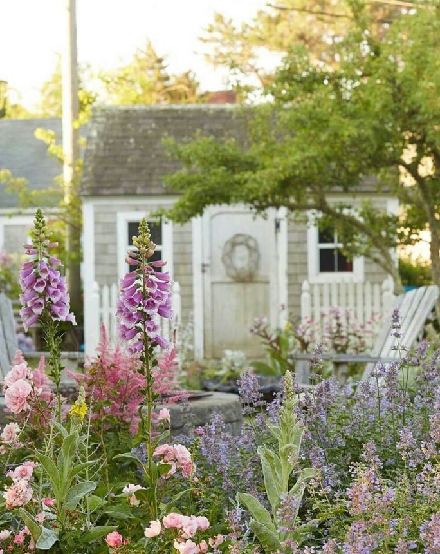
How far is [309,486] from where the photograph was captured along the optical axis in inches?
111

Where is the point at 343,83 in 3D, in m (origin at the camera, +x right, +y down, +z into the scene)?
(1.35, -2.11, 10.41)

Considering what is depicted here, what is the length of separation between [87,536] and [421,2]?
884 centimetres

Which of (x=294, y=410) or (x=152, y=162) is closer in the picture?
(x=294, y=410)

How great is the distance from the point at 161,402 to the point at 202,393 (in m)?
1.49

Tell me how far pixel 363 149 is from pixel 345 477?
23.0 feet

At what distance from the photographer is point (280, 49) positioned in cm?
2491

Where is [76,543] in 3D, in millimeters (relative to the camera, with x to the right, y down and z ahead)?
(-424, 784, 2812)

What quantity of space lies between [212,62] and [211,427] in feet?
76.5

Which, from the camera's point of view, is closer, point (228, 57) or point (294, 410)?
point (294, 410)

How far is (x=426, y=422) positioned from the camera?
3745 millimetres

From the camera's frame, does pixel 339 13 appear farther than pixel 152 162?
Yes

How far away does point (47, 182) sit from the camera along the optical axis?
21707mm

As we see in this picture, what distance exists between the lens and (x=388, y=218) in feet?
37.5

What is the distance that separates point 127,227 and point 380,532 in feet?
39.6

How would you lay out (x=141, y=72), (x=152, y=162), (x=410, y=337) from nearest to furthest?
1. (x=410, y=337)
2. (x=152, y=162)
3. (x=141, y=72)

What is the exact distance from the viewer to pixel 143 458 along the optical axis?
12.5ft

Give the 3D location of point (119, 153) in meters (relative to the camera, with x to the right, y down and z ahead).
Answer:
(-1.56, -1.90, 14.75)

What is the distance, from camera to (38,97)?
30.9 metres

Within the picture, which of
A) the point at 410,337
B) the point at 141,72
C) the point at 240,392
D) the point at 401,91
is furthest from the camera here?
the point at 141,72

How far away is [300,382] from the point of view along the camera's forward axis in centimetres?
779

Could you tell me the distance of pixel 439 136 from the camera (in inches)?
379

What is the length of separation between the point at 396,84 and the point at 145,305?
7531mm
